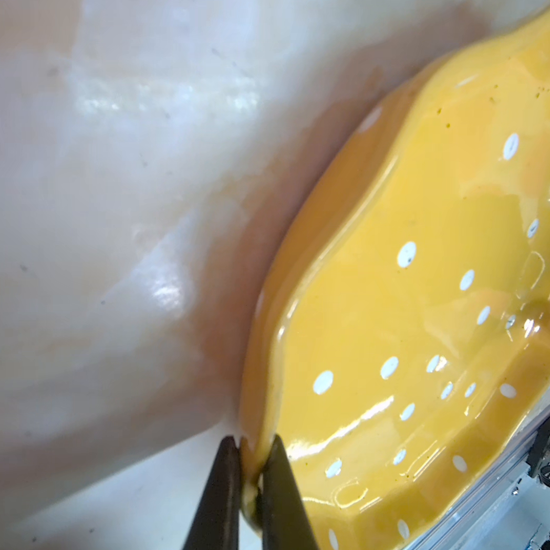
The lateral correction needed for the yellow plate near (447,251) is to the right.
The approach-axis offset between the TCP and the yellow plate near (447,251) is 5 centimetres.
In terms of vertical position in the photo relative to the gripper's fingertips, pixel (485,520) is further down.
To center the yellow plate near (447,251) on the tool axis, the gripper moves 7 centimetres to the right and 3 centimetres up.
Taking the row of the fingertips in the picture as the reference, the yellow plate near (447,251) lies above it.
